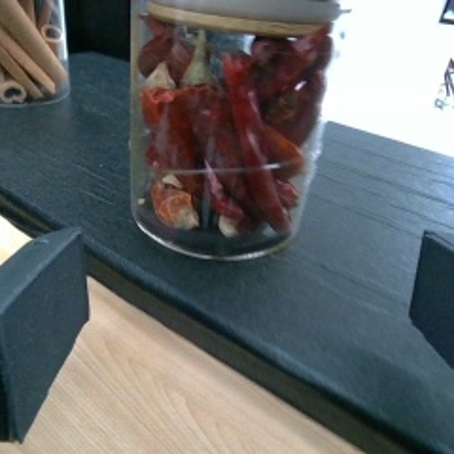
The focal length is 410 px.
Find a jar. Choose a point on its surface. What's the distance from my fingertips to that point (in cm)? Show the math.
Where the fingertips would meet: pixel (245, 250), depth ≈ 11.2 cm
Jar: pixel (231, 57), depth ≈ 10.4 cm
Forward = object depth - fingertip depth = 10.4 - 11.2 = -0.8 cm
Right of the fingertips ≈ -0.4 cm
Down from the fingertips ≈ -4.9 cm
Straight-line distance = sqrt(forward^2 + right^2 + down^2) = sqrt((-0.8)^2 + (-0.4)^2 + (-4.9)^2) = 5.0 cm
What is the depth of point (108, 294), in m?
0.423
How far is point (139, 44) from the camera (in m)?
0.118
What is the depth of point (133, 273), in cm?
12.9
